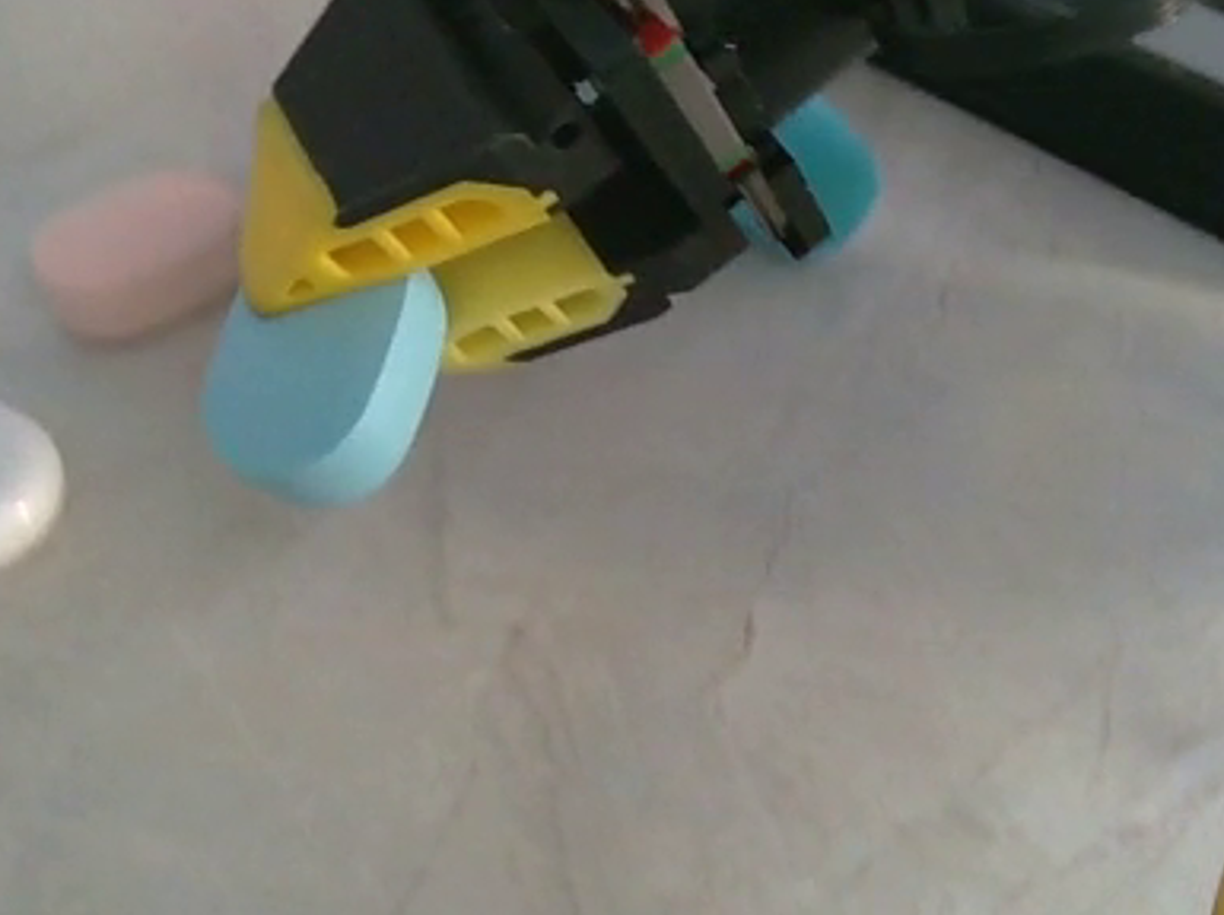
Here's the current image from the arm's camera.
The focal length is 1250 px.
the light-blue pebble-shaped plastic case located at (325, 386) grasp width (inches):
1.8
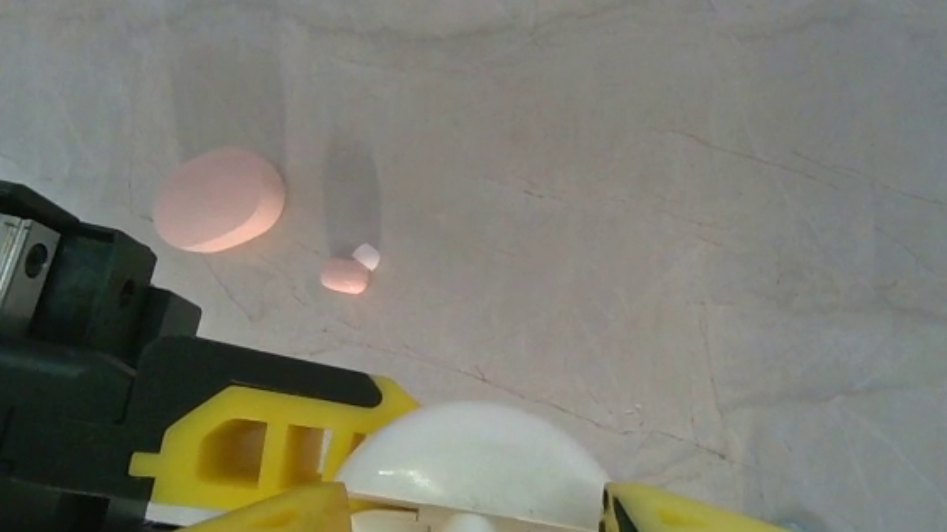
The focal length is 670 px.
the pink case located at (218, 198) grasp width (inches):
1.7
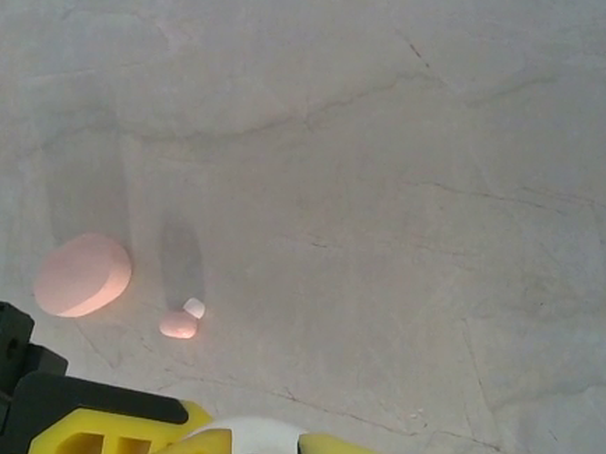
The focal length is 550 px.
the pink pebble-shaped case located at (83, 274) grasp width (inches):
1.7
